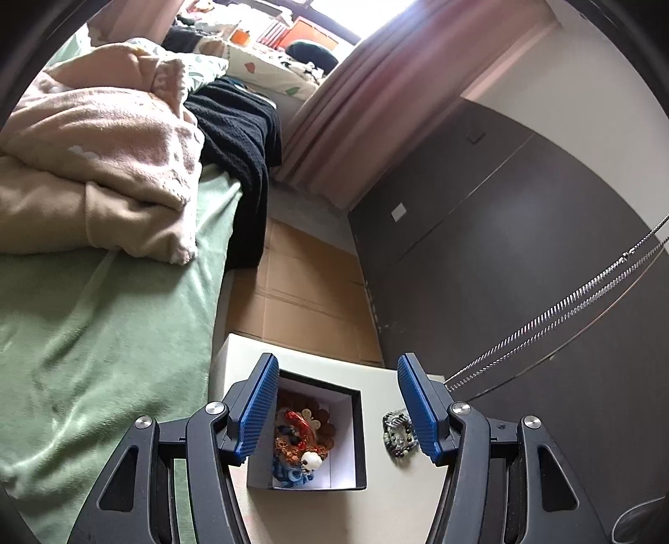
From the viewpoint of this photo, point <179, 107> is 294mm away.
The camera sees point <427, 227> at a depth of 1139mm.
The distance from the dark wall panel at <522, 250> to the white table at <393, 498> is 842mm.
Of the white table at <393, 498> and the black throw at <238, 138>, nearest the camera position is the white table.
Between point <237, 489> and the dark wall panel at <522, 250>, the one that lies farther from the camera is the dark wall panel at <522, 250>.
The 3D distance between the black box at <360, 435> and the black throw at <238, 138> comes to 590mm.
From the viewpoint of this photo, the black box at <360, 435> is 237mm away.
